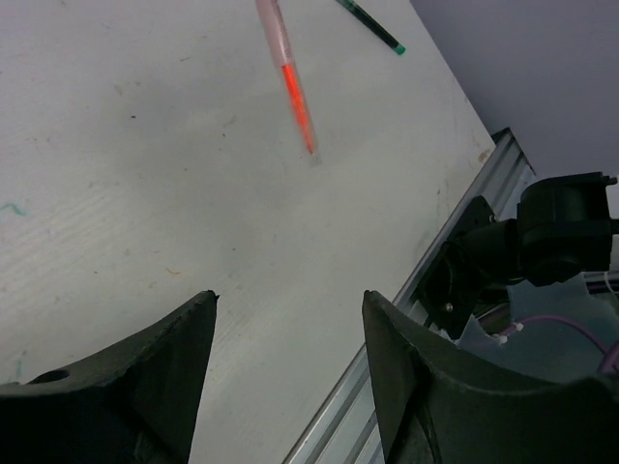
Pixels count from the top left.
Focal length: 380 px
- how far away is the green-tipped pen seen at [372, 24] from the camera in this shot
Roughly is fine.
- 452 millimetres.
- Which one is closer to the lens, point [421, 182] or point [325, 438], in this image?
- Point [325, 438].
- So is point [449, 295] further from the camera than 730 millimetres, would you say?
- No.
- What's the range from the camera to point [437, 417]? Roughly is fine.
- 67 millimetres.
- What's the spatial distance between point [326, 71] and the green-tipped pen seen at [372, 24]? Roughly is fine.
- 120 millimetres.
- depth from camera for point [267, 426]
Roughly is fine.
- 256 millimetres.
